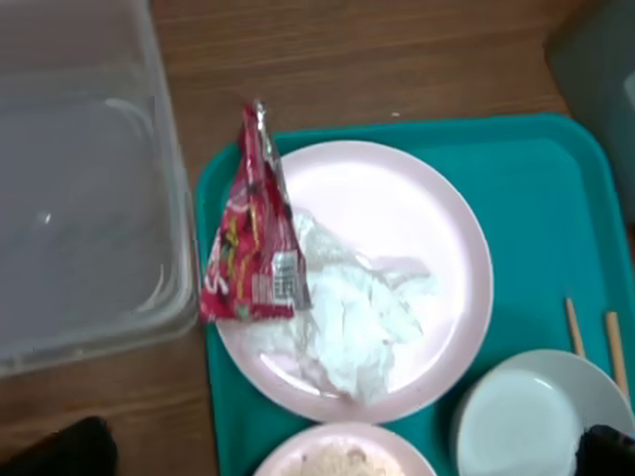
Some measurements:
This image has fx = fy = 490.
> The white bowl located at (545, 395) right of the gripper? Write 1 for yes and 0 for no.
1
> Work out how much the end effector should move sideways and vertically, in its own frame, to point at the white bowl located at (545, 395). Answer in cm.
Go 13.9 cm right and 15.6 cm down.
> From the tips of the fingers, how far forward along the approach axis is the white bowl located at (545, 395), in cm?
I'd say 19.8 cm.
